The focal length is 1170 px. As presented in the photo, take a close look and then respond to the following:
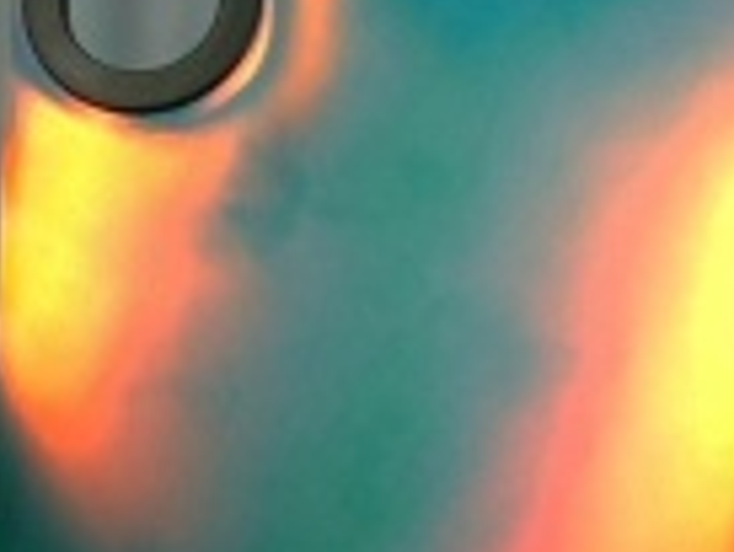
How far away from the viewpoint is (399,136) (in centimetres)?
9.2

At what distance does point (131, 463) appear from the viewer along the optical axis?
0.09 metres

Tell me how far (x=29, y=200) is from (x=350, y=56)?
0.090 feet

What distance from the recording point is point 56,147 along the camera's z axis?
0.298 ft

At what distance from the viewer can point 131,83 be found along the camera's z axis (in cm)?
9.1

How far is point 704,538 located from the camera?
0.09 m

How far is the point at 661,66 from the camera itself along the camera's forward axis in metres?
0.09

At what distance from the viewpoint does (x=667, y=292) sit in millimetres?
90

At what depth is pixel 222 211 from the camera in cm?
9.0

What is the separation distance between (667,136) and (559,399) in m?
0.02

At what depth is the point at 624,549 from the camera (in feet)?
0.28

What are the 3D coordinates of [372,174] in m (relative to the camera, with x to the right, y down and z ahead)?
(0.000, -0.008, 0.091)

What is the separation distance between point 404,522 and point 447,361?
1.3 centimetres

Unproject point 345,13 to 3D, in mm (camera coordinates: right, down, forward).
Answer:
(-2, -20, 94)

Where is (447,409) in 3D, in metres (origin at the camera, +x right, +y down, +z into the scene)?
(0.006, 0.010, 0.088)
